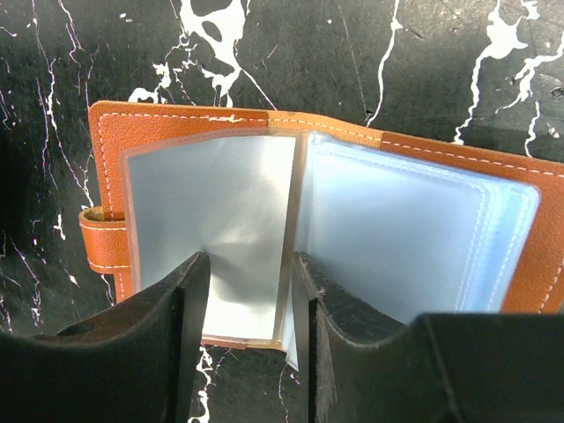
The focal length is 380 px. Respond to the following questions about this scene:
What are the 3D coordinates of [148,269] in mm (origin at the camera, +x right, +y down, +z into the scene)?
(-48, 21, 135)

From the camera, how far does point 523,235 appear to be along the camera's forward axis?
0.343ft

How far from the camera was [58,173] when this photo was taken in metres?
0.20

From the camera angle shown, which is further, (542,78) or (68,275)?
(68,275)

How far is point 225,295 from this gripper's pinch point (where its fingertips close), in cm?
1.7

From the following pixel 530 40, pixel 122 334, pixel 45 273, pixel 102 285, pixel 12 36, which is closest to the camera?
pixel 122 334

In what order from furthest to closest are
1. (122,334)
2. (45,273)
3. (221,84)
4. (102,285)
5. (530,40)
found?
(45,273) → (102,285) → (221,84) → (530,40) → (122,334)

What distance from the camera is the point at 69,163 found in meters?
0.19

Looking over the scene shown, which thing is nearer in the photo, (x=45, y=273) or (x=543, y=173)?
(x=543, y=173)

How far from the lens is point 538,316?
0.04 meters

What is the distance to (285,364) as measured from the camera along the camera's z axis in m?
0.18

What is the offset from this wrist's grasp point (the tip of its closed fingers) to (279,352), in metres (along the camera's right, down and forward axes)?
(0.012, 0.047, 0.028)

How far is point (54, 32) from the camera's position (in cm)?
17.0

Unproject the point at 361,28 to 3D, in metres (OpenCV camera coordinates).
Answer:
(0.025, -0.057, 0.119)

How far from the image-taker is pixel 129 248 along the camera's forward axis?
5.22 inches

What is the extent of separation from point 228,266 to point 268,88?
0.07 meters

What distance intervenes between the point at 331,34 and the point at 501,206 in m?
0.07

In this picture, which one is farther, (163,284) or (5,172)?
(5,172)

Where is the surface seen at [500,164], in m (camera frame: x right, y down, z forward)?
(0.061, -0.013, 0.109)

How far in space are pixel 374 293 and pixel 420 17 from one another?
0.09 metres

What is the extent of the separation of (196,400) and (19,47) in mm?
207

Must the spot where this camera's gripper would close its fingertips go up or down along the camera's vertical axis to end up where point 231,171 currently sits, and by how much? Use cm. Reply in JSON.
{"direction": "up", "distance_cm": 3.2}

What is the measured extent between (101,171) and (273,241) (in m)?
0.06

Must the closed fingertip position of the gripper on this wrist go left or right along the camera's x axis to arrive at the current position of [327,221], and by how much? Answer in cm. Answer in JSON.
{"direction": "right", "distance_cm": 2.8}

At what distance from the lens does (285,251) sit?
0.464ft

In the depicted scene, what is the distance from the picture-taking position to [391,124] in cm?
12.5
